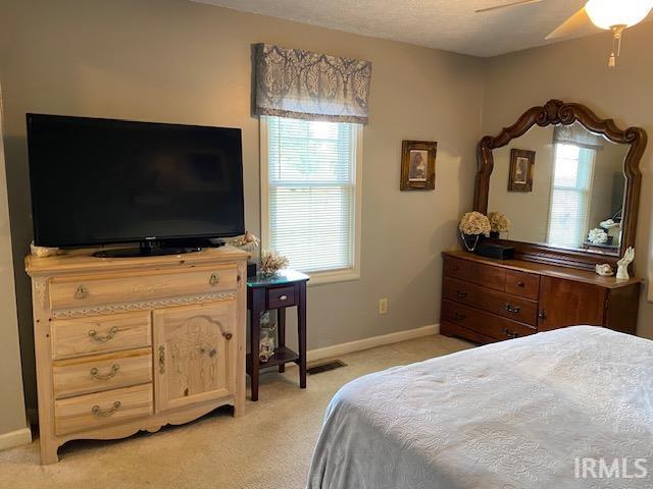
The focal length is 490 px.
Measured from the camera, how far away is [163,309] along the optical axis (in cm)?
255

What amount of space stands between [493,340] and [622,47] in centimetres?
230

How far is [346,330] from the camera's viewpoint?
3.88 m

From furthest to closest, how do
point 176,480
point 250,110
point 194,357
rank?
point 250,110, point 194,357, point 176,480

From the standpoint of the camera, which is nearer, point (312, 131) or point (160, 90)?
point (160, 90)

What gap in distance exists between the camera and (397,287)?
4.13 meters

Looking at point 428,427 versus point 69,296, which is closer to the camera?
point 428,427

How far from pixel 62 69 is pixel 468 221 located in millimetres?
3143

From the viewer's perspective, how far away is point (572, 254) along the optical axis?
3.69m

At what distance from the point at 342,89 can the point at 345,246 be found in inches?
45.8

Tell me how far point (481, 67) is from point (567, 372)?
3.17m

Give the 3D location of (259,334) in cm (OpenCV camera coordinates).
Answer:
(-42, 57, 310)

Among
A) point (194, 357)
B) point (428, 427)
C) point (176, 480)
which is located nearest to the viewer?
point (428, 427)

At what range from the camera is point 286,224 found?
3502 millimetres

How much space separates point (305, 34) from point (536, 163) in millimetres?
2061

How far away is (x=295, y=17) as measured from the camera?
10.6 ft

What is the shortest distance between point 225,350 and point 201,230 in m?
0.69

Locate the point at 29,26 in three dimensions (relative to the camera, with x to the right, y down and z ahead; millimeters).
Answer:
(-1539, -1127, 2541)

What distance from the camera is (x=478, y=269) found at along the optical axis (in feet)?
13.1

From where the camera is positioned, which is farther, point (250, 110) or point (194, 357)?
point (250, 110)

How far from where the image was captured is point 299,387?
3.26m

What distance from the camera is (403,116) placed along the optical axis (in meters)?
3.90

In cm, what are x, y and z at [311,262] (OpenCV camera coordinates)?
(-11, 13, 367)
